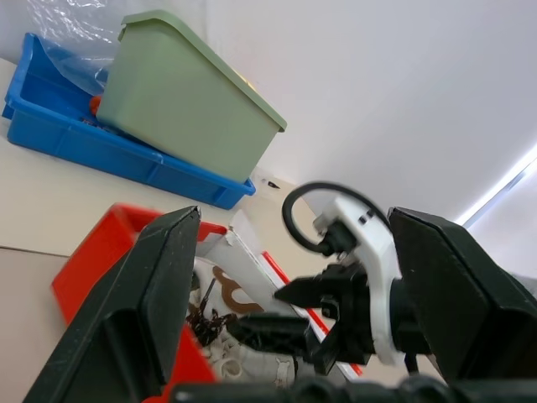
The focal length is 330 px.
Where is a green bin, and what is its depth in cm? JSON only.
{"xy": [172, 94], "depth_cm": 43.2}
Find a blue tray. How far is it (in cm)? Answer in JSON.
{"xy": [39, 113], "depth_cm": 35.5}
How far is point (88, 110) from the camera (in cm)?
51.2
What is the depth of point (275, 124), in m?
0.57
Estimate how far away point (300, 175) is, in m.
0.91
